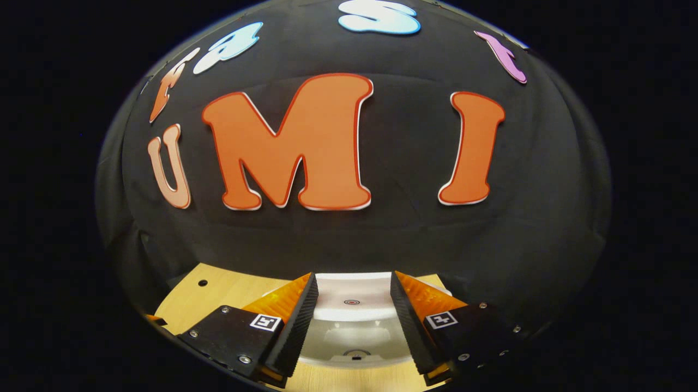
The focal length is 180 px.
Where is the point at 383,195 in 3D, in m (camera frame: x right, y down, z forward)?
(0.068, -0.013, 0.359)

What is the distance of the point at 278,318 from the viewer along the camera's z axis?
6.8 centimetres

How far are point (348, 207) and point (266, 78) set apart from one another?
1.147 feet

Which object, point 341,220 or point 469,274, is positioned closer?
point 341,220

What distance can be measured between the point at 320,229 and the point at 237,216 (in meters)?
0.228

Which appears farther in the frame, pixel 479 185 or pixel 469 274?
pixel 469 274

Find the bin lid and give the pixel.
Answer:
[352,296]

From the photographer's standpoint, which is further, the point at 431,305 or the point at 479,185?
the point at 479,185

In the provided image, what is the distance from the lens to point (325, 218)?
0.391 metres

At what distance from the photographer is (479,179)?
1.087 ft

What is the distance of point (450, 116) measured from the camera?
0.261m

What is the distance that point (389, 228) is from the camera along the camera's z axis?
41.1cm

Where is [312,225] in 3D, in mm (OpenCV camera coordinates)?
(-90, 66, 404)

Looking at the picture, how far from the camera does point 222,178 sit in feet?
1.055

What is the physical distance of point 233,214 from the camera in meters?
0.383

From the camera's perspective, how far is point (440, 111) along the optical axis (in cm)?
25.9

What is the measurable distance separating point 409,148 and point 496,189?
0.294 metres

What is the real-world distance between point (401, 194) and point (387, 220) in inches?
3.11
